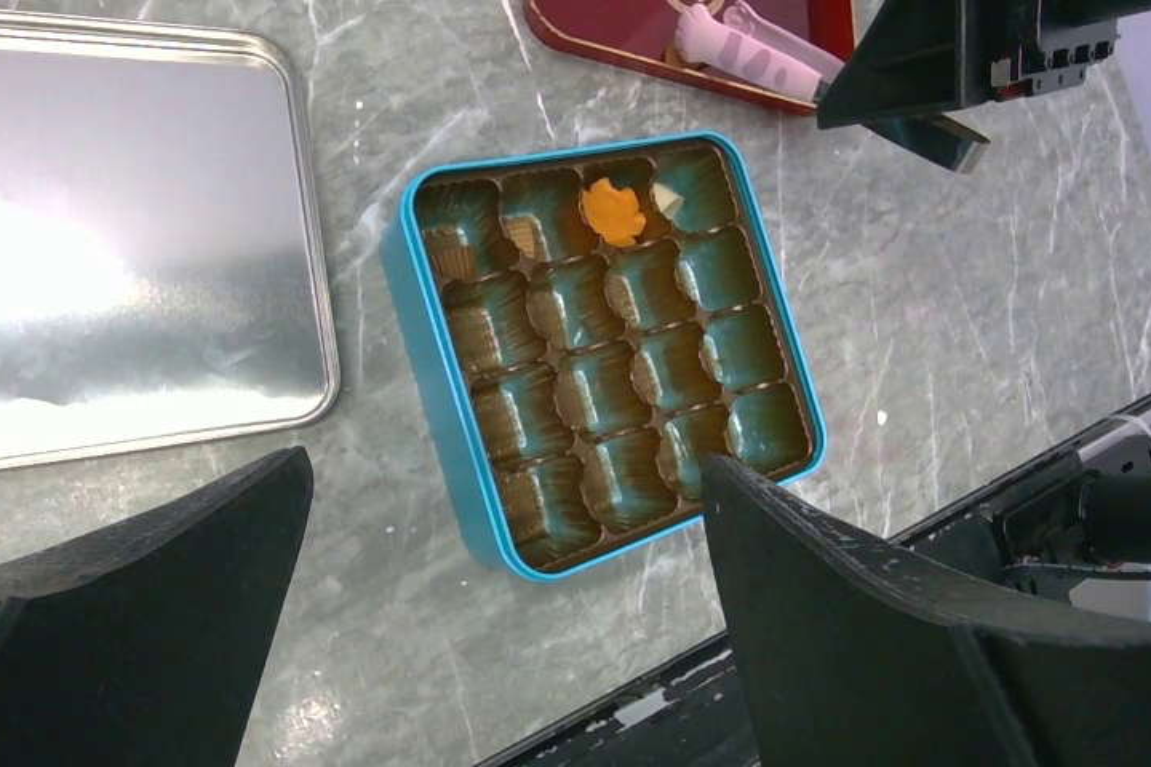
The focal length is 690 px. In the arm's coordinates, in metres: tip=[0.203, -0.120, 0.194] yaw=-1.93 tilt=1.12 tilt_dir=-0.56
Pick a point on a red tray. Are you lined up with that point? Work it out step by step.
Red tray: at (614, 32)
Spot straight below the gripper: (360, 496)
Gap right in the image: about 0.129 m
Gap up in the image: about 0.274 m
Image right, in the arm's axes = (cos(yaw), sin(yaw)) = (cos(-1.93), sin(-1.93)) = (-0.352, -0.936)
Image up, in the arm's axes = (-sin(yaw), cos(yaw)) = (0.936, -0.352)
Move = gap right * image right + gap up * image up = 0.129 * (-0.352, -0.936) + 0.274 * (0.936, -0.352) = (0.211, -0.217) m
Target = tip + move = (0.203, -0.120) + (0.211, -0.217) = (0.414, -0.337) m
Distance to move = sqrt(0.211^2 + (-0.217)^2) = 0.303 m
Lined up (within 0.02 m)? 0.303 >= 0.02, so no
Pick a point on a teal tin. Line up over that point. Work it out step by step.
Teal tin: at (585, 491)
Spot straight below the gripper: (360, 496)
Gap right in the image: about 0.104 m
Gap up in the image: about 0.004 m
Image right, in the arm's axes = (cos(yaw), sin(yaw)) = (cos(-1.93), sin(-1.93)) = (-0.352, -0.936)
Image up, in the arm's axes = (-sin(yaw), cos(yaw)) = (0.936, -0.352)
Move = gap right * image right + gap up * image up = 0.104 * (-0.352, -0.936) + 0.004 * (0.936, -0.352) = (-0.033, -0.099) m
Target = tip + move = (0.203, -0.120) + (-0.033, -0.099) = (0.170, -0.219) m
Distance to move = sqrt((-0.033)^2 + (-0.099)^2) = 0.104 m
Lined up already (within 0.02 m)? 0.104 >= 0.02, so no
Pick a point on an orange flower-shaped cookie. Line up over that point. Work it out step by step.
Orange flower-shaped cookie: at (614, 216)
Spot straight below the gripper: (360, 496)
Gap right in the image: about 0.112 m
Gap up in the image: about 0.142 m
Image right, in the arm's axes = (cos(yaw), sin(yaw)) = (cos(-1.93), sin(-1.93)) = (-0.352, -0.936)
Image up, in the arm's axes = (-sin(yaw), cos(yaw)) = (0.936, -0.352)
Move = gap right * image right + gap up * image up = 0.112 * (-0.352, -0.936) + 0.142 * (0.936, -0.352) = (0.093, -0.155) m
Target = tip + move = (0.203, -0.120) + (0.093, -0.155) = (0.296, -0.275) m
Distance to move = sqrt(0.093^2 + (-0.155)^2) = 0.181 m
Lined up already (within 0.02 m)? 0.181 >= 0.02, so no
